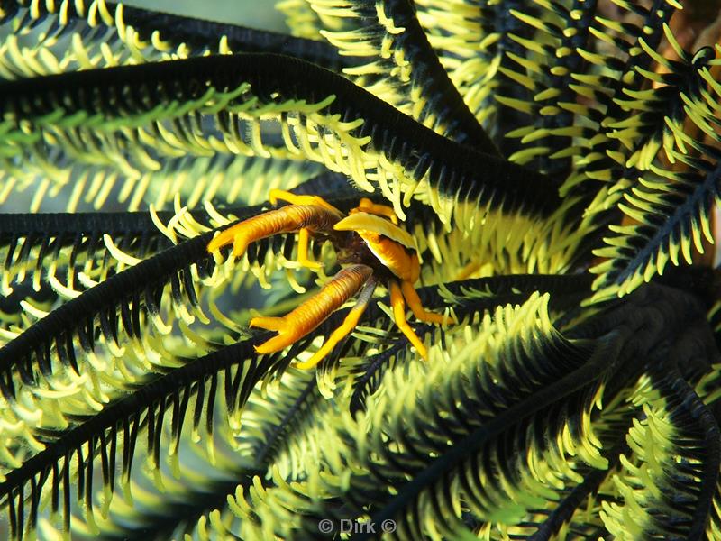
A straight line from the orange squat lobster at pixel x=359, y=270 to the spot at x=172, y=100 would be 3.0 cm long.
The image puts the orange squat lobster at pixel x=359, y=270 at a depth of 12.5 cm.
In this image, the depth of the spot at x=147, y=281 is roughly 11.5 cm.
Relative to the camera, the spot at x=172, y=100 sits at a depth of 10.7 cm.
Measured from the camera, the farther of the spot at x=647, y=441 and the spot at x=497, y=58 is the spot at x=497, y=58.
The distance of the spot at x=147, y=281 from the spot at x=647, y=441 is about 5.5 cm.
